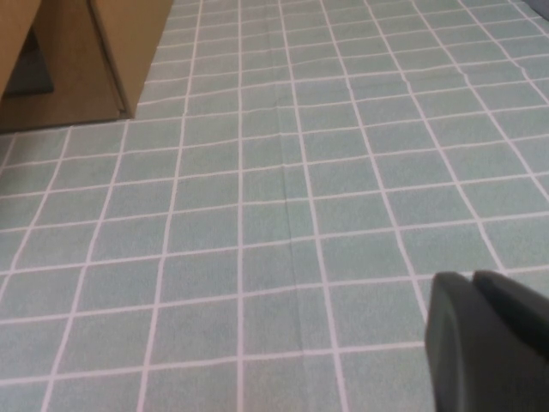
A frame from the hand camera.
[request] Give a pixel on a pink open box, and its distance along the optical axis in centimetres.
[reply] not found
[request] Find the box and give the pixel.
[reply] <128, 42>
